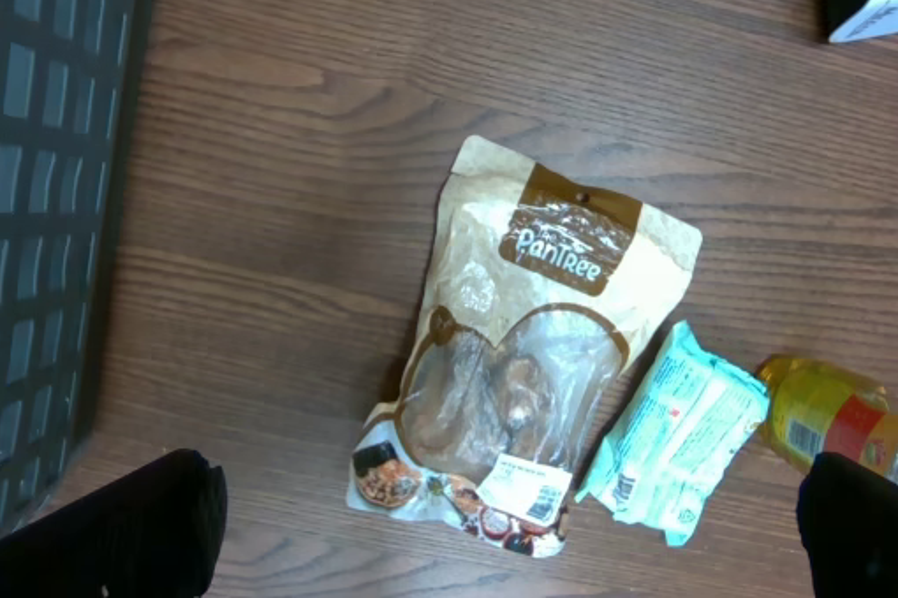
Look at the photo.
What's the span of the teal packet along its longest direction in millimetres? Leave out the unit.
116

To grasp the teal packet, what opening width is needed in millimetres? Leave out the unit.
70

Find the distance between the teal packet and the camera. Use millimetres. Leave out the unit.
338

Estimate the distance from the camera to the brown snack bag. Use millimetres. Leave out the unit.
337

